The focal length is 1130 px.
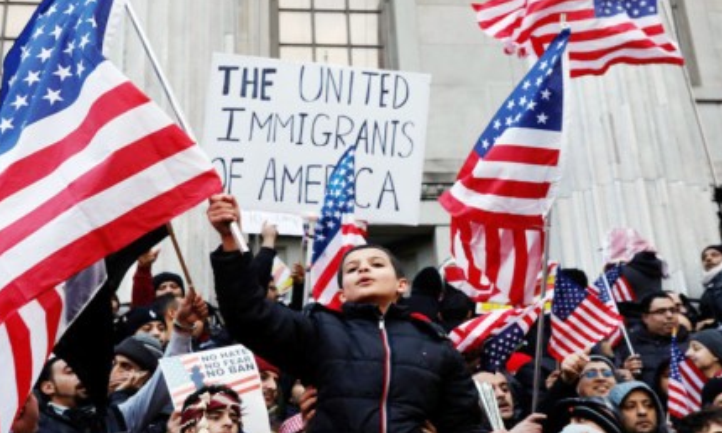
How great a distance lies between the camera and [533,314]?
7.71 meters

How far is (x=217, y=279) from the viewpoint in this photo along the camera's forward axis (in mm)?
4090

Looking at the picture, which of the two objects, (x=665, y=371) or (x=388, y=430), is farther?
(x=665, y=371)

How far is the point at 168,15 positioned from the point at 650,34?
487cm

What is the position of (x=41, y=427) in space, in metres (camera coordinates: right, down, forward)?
(-1.64, 1.08, 5.88)

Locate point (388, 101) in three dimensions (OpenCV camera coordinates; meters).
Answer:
(0.22, -0.93, 9.11)

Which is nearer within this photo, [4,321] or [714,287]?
[4,321]

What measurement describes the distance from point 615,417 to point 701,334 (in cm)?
190

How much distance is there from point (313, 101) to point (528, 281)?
2.85 metres

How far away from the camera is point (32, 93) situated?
5.17 m

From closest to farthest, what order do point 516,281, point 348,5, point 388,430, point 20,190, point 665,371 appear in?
point 388,430
point 20,190
point 516,281
point 665,371
point 348,5

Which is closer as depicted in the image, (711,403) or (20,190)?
(20,190)

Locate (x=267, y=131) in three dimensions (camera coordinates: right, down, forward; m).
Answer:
(-0.73, -0.66, 8.82)

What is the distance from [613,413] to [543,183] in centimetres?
139

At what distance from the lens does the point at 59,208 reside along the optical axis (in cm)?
482

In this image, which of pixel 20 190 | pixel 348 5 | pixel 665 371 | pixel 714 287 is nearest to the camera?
pixel 20 190

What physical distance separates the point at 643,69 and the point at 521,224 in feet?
21.0

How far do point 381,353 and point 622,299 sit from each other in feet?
20.2

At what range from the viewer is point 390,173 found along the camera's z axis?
9.03 meters

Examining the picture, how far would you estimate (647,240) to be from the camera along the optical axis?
11.5m

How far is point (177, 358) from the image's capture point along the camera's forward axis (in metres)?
5.78

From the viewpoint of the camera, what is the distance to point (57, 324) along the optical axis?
5.02m

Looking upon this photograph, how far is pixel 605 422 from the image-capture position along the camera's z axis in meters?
6.04
